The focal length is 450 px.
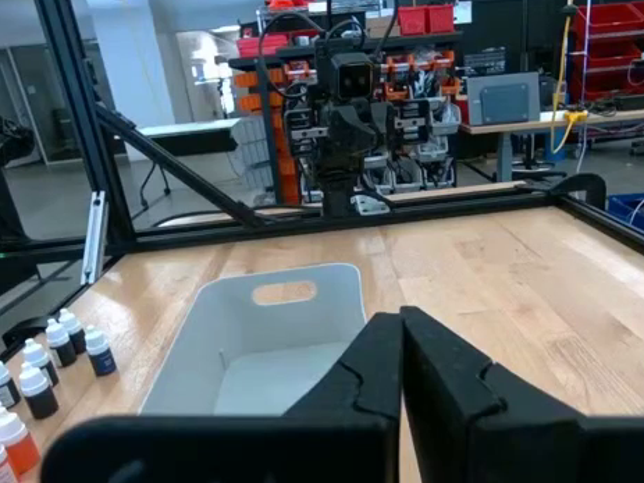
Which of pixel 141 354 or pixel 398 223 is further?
pixel 398 223

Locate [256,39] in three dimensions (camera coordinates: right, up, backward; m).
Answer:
(-0.355, 1.108, -2.521)

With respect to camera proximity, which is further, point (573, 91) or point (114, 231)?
point (573, 91)

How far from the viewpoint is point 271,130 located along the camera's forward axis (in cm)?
261.8

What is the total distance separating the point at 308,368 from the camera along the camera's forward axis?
0.400 meters

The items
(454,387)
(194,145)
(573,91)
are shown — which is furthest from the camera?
(194,145)

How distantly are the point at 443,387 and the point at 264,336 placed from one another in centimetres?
37.3

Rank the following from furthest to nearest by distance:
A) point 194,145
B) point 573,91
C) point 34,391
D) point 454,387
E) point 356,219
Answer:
point 194,145 → point 573,91 → point 356,219 → point 34,391 → point 454,387

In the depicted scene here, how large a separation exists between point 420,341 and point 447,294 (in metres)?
0.431

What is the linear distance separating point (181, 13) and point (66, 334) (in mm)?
5048

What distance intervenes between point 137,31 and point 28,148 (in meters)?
4.420

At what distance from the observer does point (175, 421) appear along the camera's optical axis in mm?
37

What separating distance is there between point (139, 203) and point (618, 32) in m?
4.641

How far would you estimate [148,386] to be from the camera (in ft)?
1.352

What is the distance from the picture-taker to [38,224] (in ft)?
11.108

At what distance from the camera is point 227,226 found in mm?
794

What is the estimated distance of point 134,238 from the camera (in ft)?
2.505

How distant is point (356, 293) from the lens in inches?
15.68

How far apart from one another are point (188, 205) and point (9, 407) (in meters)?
4.058

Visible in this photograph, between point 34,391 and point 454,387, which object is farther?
point 34,391

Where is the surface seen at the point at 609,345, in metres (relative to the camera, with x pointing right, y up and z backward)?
(0.250, -0.091, -0.372)

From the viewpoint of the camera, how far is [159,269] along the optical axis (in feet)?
2.235

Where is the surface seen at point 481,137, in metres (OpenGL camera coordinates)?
(0.937, 0.610, -2.583)
